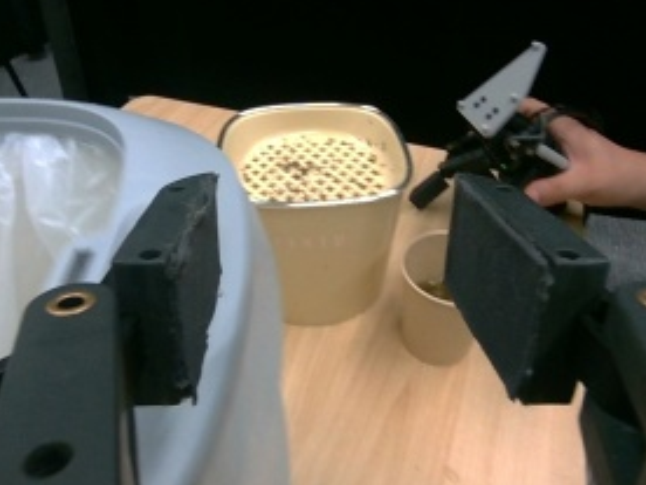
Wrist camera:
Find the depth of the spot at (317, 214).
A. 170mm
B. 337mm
B
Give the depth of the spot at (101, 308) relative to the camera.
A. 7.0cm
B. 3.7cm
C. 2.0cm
A
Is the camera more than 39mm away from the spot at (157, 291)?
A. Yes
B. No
A
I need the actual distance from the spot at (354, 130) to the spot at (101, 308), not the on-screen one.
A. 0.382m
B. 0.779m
A
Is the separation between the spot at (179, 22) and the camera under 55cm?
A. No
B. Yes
A
